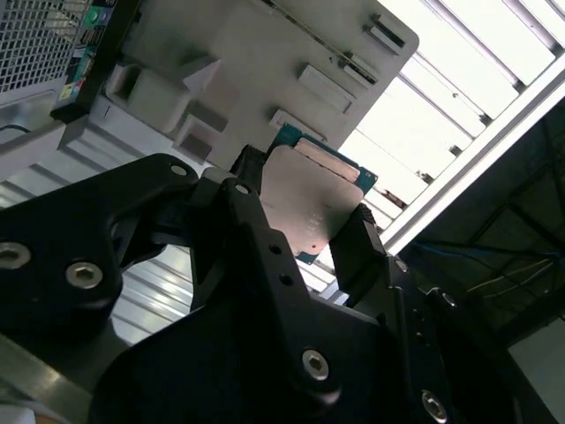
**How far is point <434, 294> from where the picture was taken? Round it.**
About 4 in

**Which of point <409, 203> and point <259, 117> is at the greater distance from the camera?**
Point <409, 203>

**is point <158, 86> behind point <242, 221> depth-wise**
Yes

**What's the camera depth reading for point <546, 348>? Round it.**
About 44 in

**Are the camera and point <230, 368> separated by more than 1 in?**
Yes

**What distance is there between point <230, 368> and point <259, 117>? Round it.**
About 12 in

